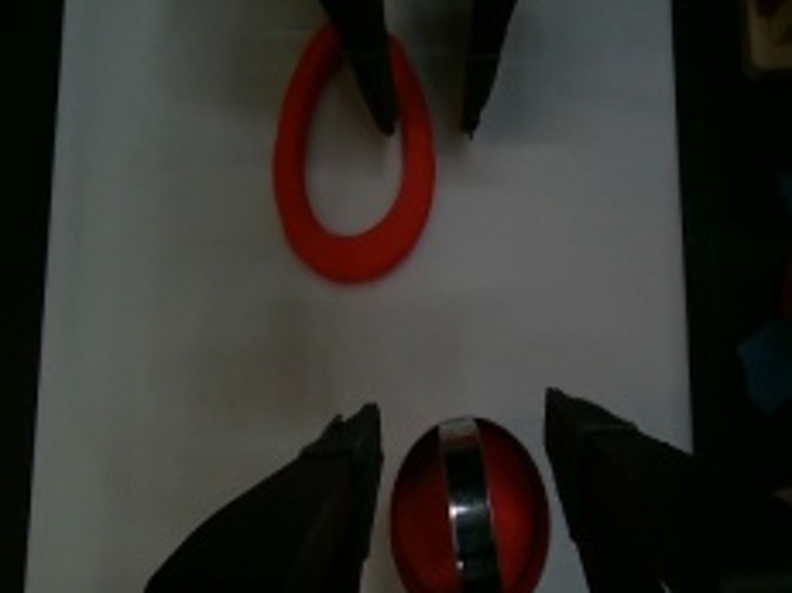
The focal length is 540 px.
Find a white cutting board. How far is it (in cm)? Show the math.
Position in the image: (190, 354)
Opposite edges: (47, 332), (685, 340)
Span in the image = √((685 − 47)² + (340 − 332)²) = 638 px
True span ≈ 25.5 cm
Distance = focal length × true span / span in the image = 540 × 25.5 / 638 = 21.6 cm
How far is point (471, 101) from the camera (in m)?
0.19
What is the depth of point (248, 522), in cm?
8.7
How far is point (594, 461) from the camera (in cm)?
11.1
